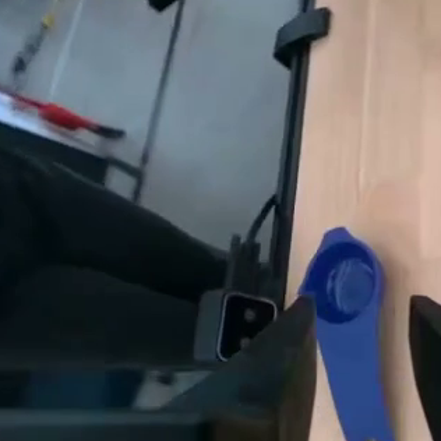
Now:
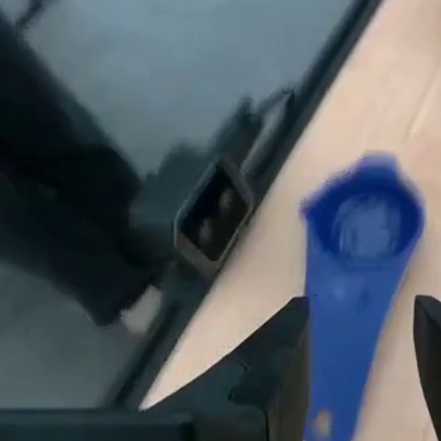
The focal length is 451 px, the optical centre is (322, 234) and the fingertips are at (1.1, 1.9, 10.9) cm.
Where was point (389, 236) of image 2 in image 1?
[365, 286]
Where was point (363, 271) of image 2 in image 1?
[355, 318]
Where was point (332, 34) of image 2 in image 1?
[284, 136]
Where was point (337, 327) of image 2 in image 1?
[349, 369]
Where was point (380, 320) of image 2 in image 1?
[377, 351]
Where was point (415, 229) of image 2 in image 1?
[376, 276]
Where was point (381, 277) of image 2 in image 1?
[368, 318]
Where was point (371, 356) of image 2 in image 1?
[382, 382]
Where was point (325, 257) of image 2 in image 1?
[325, 323]
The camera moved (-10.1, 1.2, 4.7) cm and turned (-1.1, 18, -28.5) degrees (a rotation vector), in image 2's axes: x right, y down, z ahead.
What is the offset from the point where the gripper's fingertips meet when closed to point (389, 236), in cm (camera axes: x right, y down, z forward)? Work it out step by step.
In image 1: (365, 286)
Lens distortion: small
Without the rotation = (365, 286) rotated by (1.1, -18, 28.5) degrees = (198, 258)
Shift in x = 198 - 389 = -191 px
Pixels from centre = 198 - 322 = -124 px
Depth = (focal length * move right - pixels from centre * move ahead) / shift = (451 * (-10.1) - (-124) * 4.7) / (-191) = (-4555.1 - (-582.8)) / (-191) = -3972.3 / (-191) = 20.8 cm
Right of the camera = (x - centre x) * depth / focal length = (389 - 322) * 20.8 / 451 = 3.1 cm
Down from the camera = (y - centre y) * depth / focal length = (236 - 234) * 20.8 / 451 = 0.1 cm
From the fingertips = (right, down, depth) - fingertips = (3.1, 0.1, 20.8) - (1.1, 1.9, 10.9) = (2.0, -1.8, 9.9) cm
Between the fingers? no
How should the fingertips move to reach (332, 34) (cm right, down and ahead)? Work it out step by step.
In image 1: (284, 136)
Lens distortion: small
Without the rotation = (284, 136) rotated by (1.1, -18, 28.5) degrees = (198, 78)
Shift in x = 198 - 332 = -134 px
Pixels from centre = 198 - 322 = -124 px
Depth = (focal length * move right - pixels from centre * move ahead) / shift = (451 * (-10.1) - (-124) * 4.7) / (-134) = (-4555.1 - (-582.8)) / (-134) = -3972.3 / (-134) = 29.6 cm
Right of the camera = (x - centre x) * depth / focal length = (332 - 322) * 29.6 / 451 = 0.7 cm
Down from the camera = (y - centre y) * depth / focal length = (34 - 234) * 29.6 / 451 = -13.1 cm
From the fingertips = (right, down, depth) - fingertips = (0.7, -13.1, 29.6) - (1.1, 1.9, 10.9) = (-0.4, -15.0, 18.7) cm
Between the fingers? no
